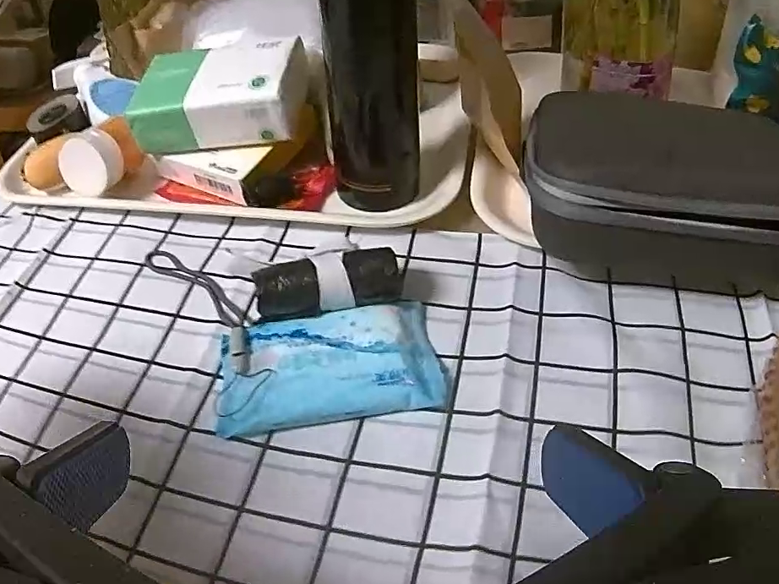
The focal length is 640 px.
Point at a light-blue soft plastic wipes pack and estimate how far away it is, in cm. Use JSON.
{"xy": [363, 361], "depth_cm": 35.5}
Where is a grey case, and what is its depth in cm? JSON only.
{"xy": [640, 189], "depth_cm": 33.8}
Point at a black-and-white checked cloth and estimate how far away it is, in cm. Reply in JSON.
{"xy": [7, 330], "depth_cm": 41.9}
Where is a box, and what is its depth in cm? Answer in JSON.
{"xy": [218, 98], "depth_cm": 45.2}
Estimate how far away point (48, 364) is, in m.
0.394
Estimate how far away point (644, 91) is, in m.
0.484
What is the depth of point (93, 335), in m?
0.409
